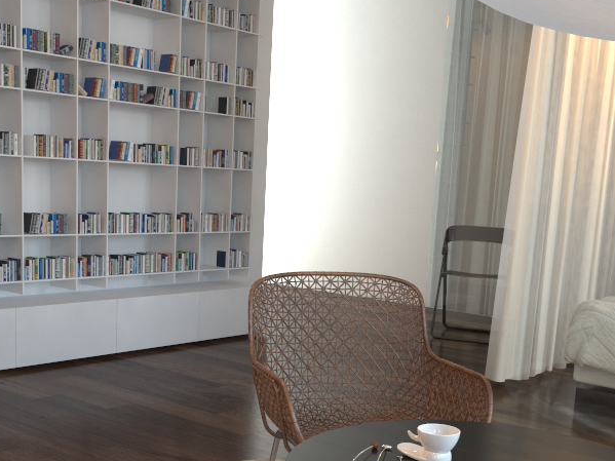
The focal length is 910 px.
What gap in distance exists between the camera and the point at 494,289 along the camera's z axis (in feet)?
12.5

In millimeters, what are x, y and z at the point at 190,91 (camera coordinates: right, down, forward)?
(-696, -813, 5578)

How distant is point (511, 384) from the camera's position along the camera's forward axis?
3760 millimetres

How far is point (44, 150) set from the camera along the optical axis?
481 centimetres

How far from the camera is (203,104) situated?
5.65m

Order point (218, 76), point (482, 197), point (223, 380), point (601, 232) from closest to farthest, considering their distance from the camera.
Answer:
point (601, 232), point (482, 197), point (223, 380), point (218, 76)

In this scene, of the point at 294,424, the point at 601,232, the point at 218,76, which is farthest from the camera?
the point at 218,76

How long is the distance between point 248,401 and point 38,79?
1976 millimetres

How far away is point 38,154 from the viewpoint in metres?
4.79

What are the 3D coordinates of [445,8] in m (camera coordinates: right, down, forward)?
(1.13, -1.79, 7.75)

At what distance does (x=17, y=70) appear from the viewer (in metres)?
4.67

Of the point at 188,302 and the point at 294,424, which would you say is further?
the point at 188,302

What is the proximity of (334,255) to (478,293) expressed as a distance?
15.3 ft

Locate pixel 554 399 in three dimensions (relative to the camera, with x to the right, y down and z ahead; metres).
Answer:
(1.01, 0.69, 3.64)

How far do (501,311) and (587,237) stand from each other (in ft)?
1.57

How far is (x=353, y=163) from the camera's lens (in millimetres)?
8336

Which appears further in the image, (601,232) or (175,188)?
(175,188)

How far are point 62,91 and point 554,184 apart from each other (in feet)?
8.61

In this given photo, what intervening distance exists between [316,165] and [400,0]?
162 cm

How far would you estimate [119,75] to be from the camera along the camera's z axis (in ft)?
17.8

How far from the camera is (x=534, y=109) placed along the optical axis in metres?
3.71

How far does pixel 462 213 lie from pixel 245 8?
2.72 m

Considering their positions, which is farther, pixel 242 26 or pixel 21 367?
pixel 242 26
